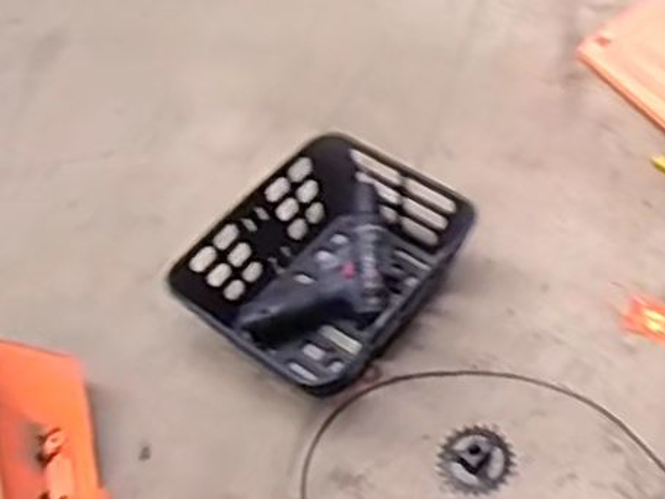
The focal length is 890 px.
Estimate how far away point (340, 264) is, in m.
1.055
